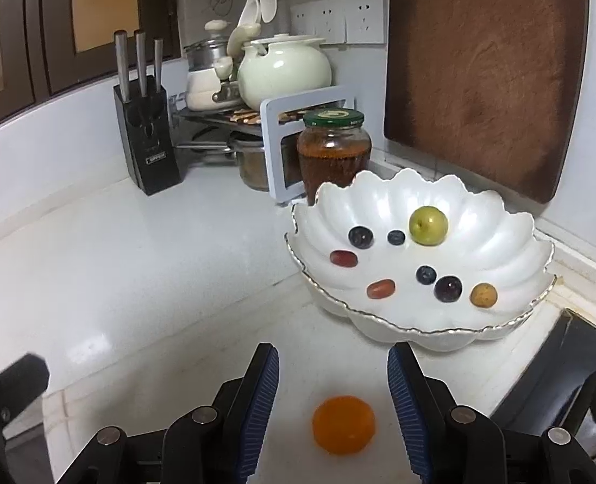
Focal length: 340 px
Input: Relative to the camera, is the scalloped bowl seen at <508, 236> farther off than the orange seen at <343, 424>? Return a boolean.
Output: True
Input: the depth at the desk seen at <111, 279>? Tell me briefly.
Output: It's roughly 409 mm from the lens.
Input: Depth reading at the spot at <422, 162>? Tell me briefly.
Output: Roughly 477 mm.
